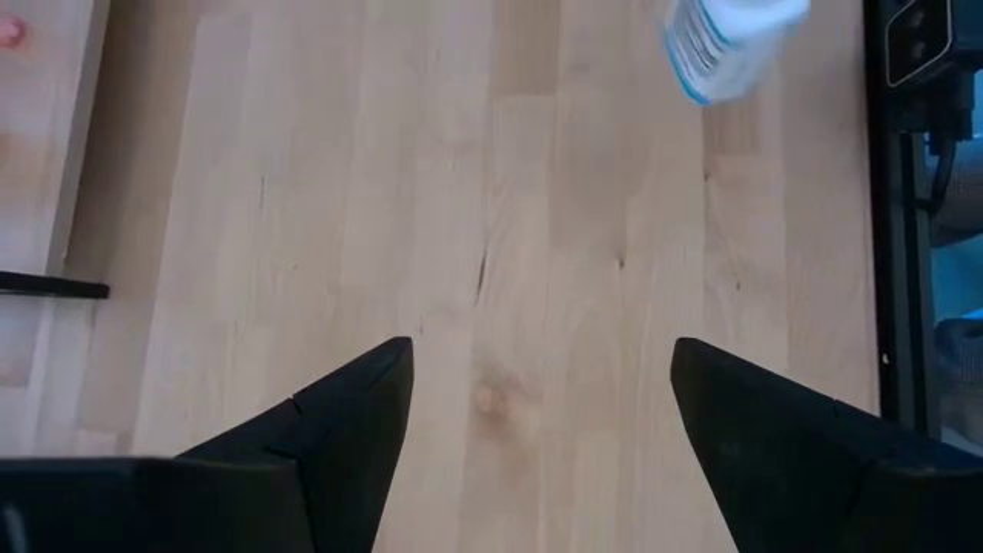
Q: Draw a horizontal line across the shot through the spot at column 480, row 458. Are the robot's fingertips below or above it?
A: In the shot, the robot's fingertips are above the spot at column 480, row 458.
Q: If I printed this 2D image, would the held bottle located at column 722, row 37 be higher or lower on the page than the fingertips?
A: In the 2D image, the held bottle located at column 722, row 37 appears higher than the fingertips.
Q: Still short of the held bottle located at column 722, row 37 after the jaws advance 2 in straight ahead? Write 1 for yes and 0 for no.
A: 1
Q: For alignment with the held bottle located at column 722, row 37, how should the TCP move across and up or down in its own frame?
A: Aligning the claw with the held bottle located at column 722, row 37 in gripper coordinates takes 3 in right and 3 in up.
